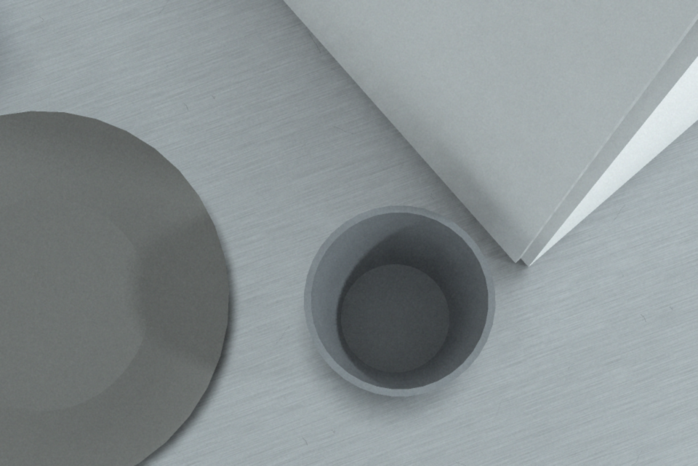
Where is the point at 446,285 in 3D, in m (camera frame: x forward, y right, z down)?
(0.823, 0.045, 0.024)

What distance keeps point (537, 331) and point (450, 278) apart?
0.184 feet

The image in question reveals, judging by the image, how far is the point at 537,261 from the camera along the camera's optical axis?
84.2cm

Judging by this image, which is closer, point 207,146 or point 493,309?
point 493,309

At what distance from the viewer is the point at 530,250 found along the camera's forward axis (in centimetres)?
80.6

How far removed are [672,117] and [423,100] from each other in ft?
0.50

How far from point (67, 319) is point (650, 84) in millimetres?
424

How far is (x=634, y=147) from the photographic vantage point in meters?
0.59

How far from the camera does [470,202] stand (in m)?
0.83

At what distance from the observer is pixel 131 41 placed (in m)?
0.86

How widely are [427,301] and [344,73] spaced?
4.59 inches

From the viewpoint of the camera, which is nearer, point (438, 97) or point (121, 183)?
point (438, 97)

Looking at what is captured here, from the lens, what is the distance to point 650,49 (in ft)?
1.45

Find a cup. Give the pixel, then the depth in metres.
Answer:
(399, 301), 0.836 metres

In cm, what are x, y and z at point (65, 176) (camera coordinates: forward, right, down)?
(84.0, -13.4, -2.7)

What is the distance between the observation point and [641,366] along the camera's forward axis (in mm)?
835

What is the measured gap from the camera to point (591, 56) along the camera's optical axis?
0.49 metres

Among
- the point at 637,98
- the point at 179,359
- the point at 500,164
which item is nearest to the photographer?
the point at 637,98
